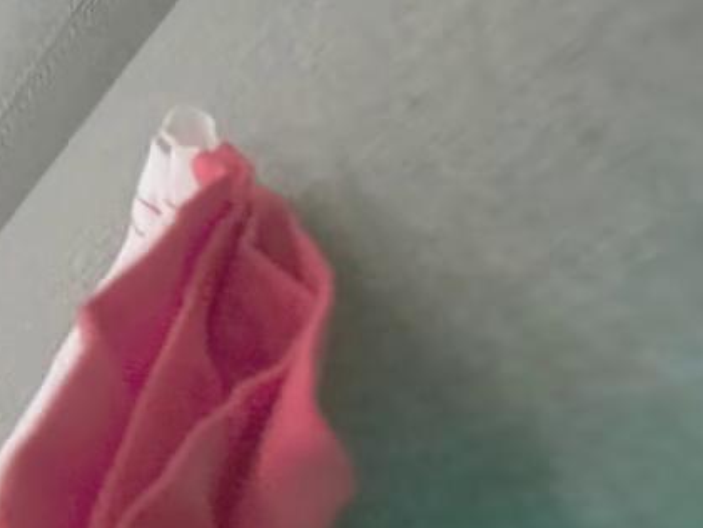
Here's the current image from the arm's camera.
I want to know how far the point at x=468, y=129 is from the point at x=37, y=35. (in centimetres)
Approx. 34.2 cm.
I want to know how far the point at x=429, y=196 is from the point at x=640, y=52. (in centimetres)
Approx. 3.2 cm.
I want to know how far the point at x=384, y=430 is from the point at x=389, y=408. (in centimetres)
Approx. 0.3 cm.
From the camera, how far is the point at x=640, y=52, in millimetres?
Approx. 115 mm.
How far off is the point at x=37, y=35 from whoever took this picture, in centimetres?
Approx. 41.1 cm.
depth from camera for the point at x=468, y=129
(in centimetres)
Approx. 13.0 cm.
